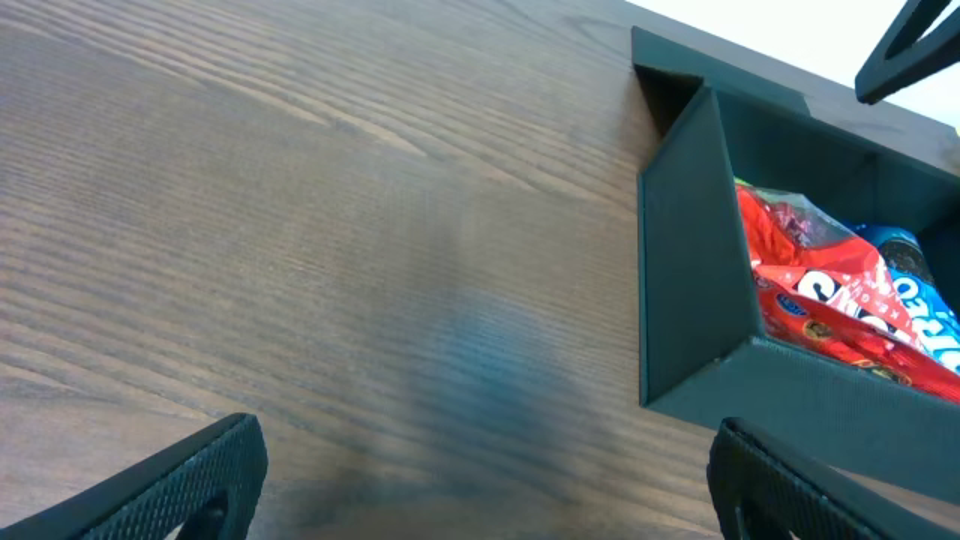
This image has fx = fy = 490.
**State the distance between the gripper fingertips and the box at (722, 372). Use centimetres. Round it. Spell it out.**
Fifteen centimetres.

